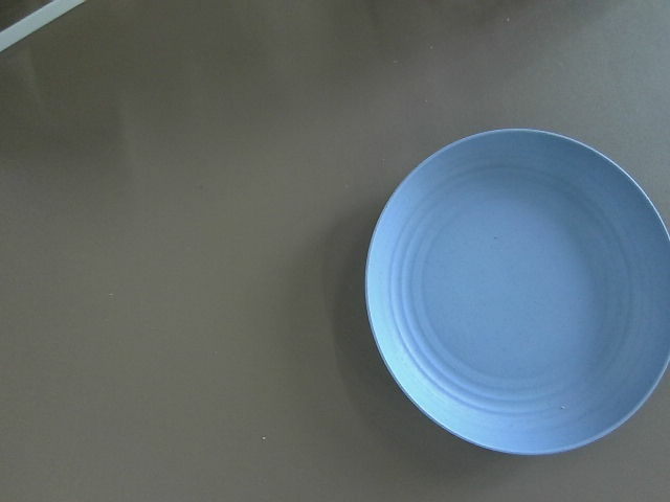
1. For this image, determine the depth of the point at (617, 279). [cm] Leave out the unit.
36.0
2. Say the depth of the point at (132, 401). [cm] Leave out the unit.
34.1
3. Depth to the point at (208, 119), please. [cm] Leave out the unit.
36.9
4. The point at (410, 116) to the point at (617, 279), how far, in cm? Leave out the unit.
19.7
